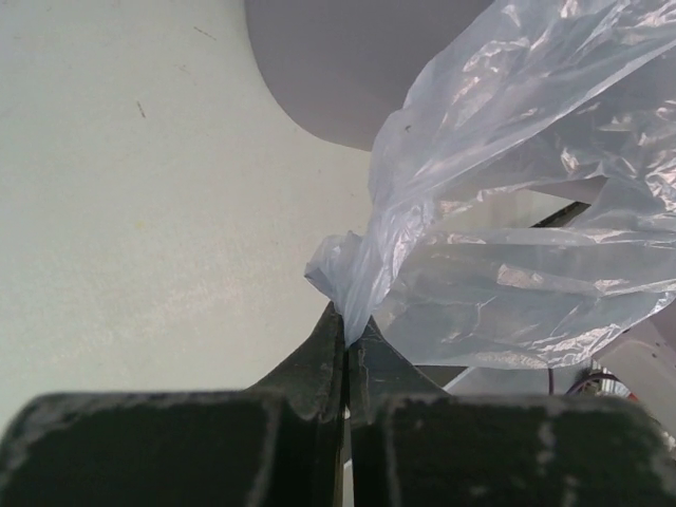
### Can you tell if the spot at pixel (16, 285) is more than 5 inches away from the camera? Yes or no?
yes

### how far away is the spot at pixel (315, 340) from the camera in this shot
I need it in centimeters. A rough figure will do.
The camera is 11 centimeters from the spot at pixel (315, 340).

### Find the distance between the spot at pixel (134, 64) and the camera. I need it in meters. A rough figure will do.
0.29 meters from the camera.

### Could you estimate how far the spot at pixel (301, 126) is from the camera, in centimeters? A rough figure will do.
Depth: 37 centimeters.

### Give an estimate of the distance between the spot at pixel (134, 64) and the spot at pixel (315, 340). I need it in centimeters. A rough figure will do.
About 26 centimeters, straight-line.

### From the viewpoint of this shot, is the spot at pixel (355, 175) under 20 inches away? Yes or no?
yes

